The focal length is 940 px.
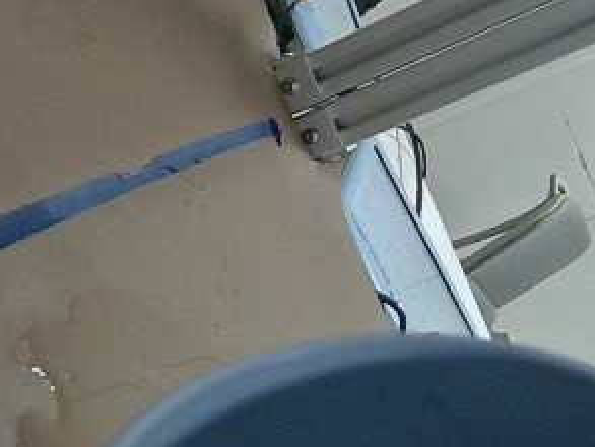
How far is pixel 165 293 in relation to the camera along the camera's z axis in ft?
1.257

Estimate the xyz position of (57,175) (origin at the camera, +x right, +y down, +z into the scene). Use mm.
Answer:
(-88, -18, 346)

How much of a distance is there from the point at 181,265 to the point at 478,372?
26.6 centimetres

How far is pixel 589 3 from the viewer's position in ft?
1.672

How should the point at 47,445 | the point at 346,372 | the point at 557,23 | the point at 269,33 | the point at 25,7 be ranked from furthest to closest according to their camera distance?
the point at 269,33 → the point at 557,23 → the point at 25,7 → the point at 47,445 → the point at 346,372

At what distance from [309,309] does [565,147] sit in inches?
81.79

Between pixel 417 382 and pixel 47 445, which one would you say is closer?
pixel 417 382

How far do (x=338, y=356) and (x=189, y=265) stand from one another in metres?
0.265

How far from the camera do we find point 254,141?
0.521 metres

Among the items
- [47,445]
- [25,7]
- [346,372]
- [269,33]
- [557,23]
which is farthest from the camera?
[269,33]

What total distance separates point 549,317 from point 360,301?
2.099m

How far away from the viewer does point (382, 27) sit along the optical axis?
548mm

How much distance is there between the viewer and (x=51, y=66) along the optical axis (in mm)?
368

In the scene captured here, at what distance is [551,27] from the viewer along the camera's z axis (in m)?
0.519

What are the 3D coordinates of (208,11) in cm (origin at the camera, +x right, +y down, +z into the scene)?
(-5.0, -12.0, 53.0)

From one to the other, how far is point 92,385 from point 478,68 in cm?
31.2

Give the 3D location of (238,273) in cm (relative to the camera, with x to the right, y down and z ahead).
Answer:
(-2.8, 2.4, 44.8)

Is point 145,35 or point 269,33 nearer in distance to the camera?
point 145,35

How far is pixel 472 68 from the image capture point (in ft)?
1.765

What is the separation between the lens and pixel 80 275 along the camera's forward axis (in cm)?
33.7

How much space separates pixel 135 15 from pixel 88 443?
0.728 ft

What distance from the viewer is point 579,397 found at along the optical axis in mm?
146

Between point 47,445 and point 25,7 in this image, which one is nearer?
point 47,445
